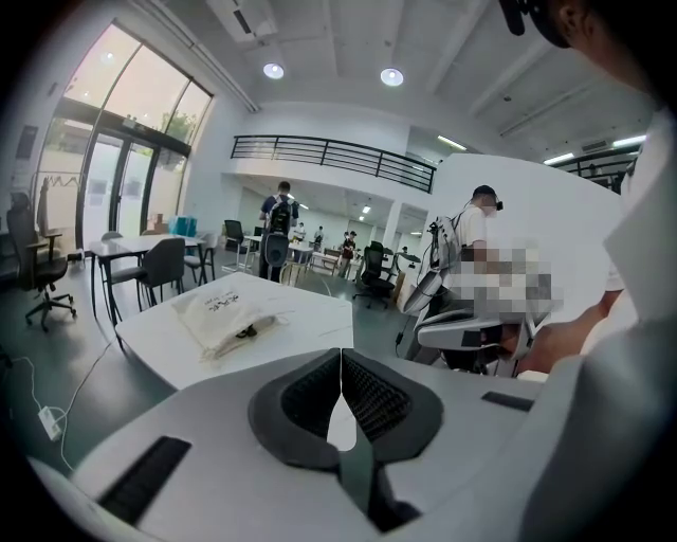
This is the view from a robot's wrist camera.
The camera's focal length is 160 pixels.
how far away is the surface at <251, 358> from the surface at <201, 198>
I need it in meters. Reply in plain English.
Best guess: 5.38 m.
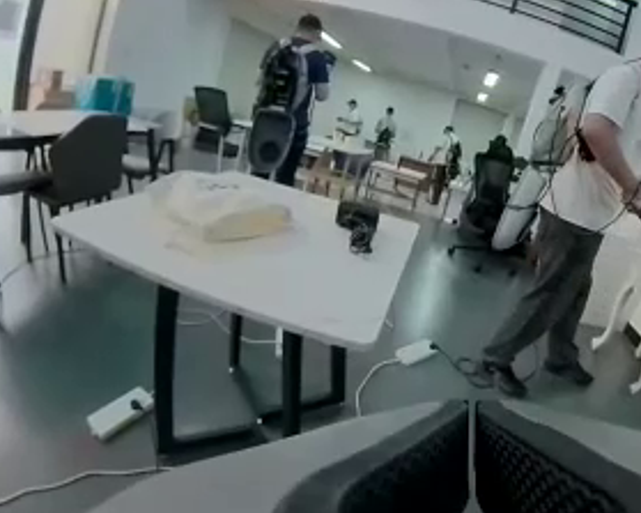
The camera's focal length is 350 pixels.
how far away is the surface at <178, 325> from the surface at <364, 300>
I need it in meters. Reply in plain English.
Best guess: 1.32 m.
